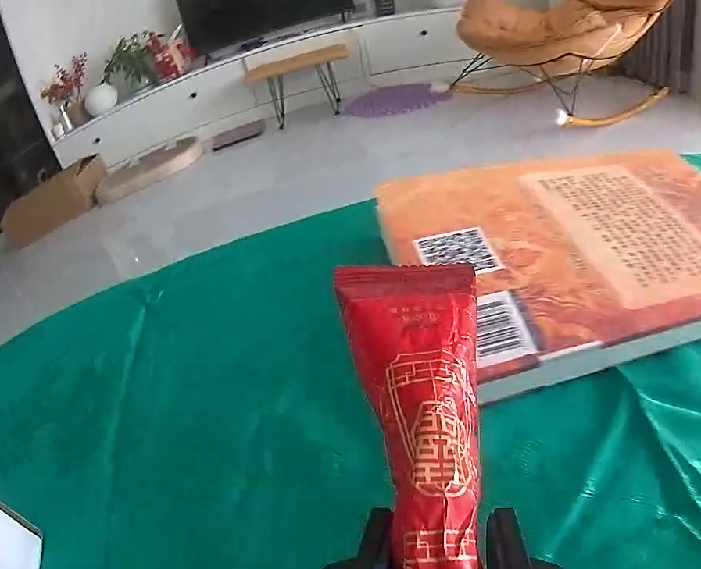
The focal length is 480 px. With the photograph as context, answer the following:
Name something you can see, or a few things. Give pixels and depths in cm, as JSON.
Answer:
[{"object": "red foil snack packet", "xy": [430, 427], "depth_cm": 9.7}, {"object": "green tablecloth", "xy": [184, 427], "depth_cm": 20.8}, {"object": "orange book", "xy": [598, 255], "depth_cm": 19.5}]

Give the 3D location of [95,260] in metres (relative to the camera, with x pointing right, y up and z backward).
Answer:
(-1.012, 0.150, -1.735)

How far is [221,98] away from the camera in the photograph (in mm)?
2275

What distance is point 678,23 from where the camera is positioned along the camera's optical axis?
1.65 metres

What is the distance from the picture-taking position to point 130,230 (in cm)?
181.8

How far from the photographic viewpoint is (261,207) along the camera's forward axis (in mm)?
1609

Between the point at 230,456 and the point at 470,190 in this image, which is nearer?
the point at 230,456

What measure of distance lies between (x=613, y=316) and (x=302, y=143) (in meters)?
1.94

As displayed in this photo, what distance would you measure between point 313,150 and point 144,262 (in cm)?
76.6

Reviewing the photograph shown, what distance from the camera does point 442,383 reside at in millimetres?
101

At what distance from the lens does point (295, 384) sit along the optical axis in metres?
0.21

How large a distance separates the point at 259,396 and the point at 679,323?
7.20 inches

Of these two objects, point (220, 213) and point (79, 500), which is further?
point (220, 213)

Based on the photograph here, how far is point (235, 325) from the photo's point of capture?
9.98 inches

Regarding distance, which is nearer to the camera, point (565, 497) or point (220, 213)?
point (565, 497)

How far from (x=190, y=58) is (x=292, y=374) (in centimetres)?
253.3

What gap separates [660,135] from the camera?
1.49m

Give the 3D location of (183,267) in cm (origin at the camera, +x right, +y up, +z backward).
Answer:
(-11.5, 1.6, -32.1)
